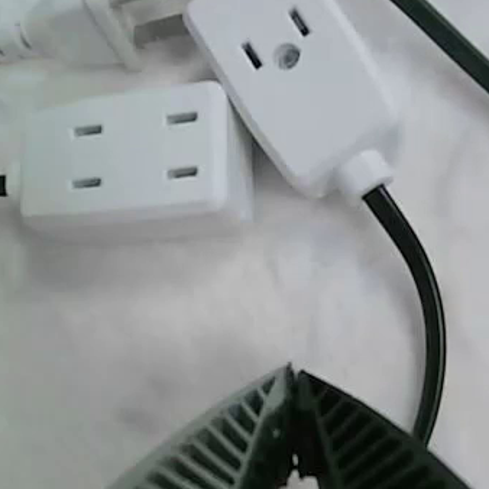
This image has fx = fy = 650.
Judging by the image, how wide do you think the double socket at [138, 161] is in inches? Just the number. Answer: 1.2
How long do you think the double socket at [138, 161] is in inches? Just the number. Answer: 2.0
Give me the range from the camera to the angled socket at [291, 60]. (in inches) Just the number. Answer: 5.4
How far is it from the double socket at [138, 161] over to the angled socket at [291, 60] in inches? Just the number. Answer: 1.5
